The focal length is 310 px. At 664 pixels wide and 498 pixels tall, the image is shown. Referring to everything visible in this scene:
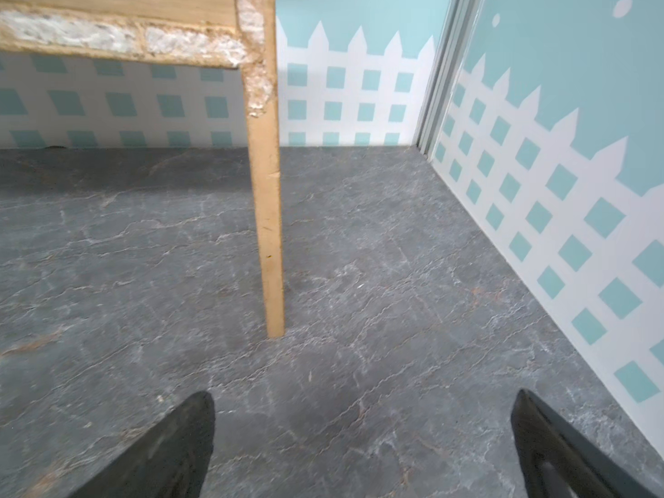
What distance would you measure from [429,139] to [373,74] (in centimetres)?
15.5

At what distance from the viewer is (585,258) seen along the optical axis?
12.16 inches

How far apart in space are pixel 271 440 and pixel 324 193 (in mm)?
282

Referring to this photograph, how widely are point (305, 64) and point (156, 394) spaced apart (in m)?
0.429

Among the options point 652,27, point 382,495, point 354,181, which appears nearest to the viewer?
point 382,495

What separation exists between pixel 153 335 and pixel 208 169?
234 millimetres

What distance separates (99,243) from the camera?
0.327 metres

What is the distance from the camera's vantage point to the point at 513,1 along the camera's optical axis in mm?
359

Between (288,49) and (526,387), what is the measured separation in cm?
48.5

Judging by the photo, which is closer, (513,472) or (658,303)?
(513,472)

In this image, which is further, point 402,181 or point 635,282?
point 402,181

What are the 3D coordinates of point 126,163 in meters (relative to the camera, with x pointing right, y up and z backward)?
(-0.263, 0.105, -0.420)

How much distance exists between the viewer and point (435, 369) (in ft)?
0.857

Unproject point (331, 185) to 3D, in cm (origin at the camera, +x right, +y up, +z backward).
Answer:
(0.1, 8.5, -43.3)

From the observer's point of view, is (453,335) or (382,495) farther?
(453,335)

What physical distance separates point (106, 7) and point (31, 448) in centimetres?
24.3

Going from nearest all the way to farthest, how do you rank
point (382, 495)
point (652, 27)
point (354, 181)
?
point (382, 495)
point (652, 27)
point (354, 181)

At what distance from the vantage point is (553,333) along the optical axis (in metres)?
0.294

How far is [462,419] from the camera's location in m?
0.234

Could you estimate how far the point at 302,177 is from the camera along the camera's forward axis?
1.442 feet

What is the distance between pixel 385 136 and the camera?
0.558 meters

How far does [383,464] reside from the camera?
0.211 m

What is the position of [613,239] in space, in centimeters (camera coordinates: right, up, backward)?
(28.6, 0.9, -28.0)
